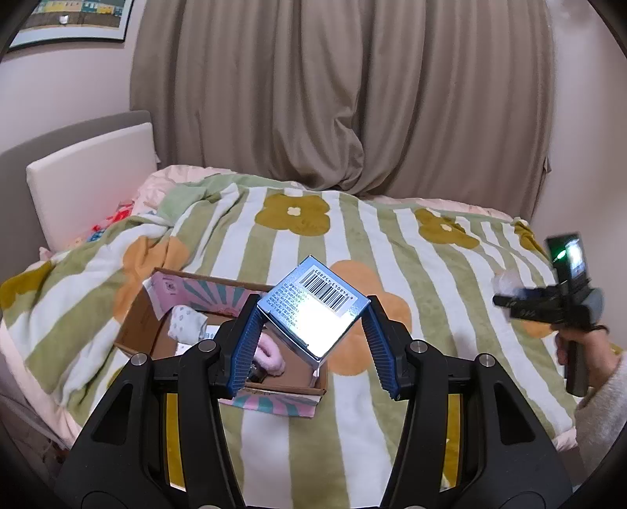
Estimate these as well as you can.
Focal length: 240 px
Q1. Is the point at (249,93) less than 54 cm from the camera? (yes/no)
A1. no

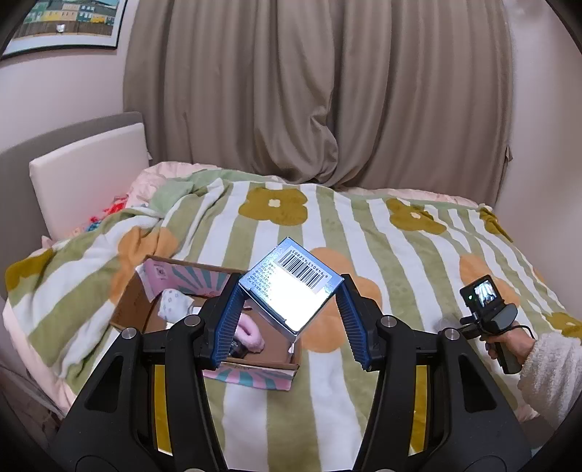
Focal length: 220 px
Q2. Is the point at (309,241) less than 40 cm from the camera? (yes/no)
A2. no

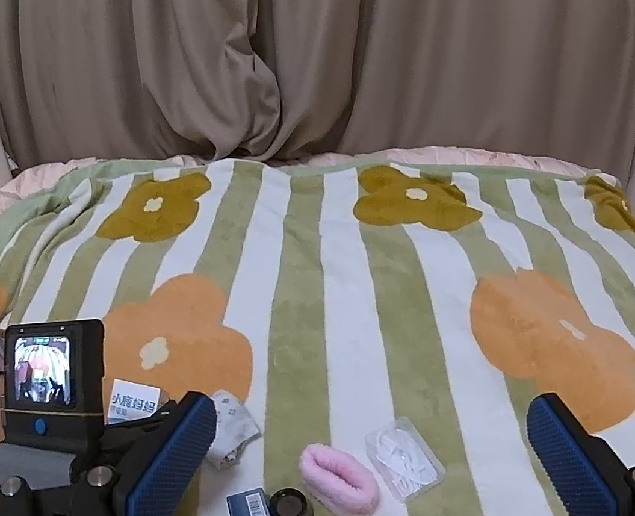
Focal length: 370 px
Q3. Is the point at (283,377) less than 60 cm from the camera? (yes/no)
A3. yes

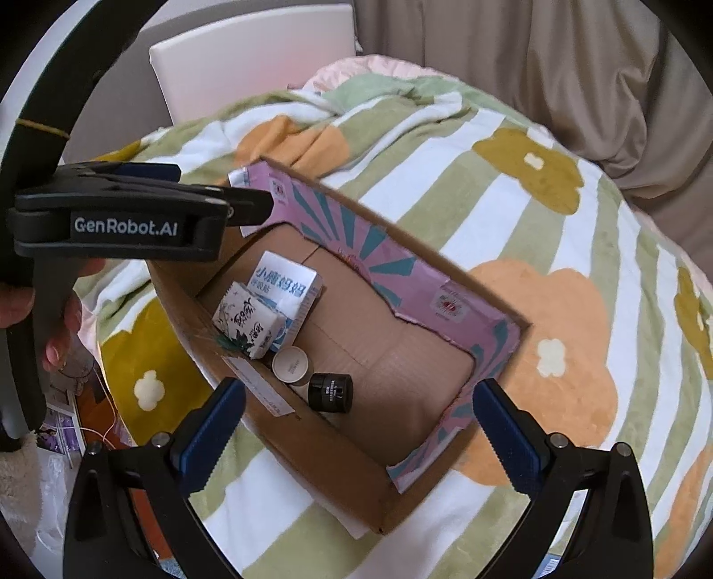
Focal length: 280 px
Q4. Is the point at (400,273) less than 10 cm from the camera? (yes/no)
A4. no

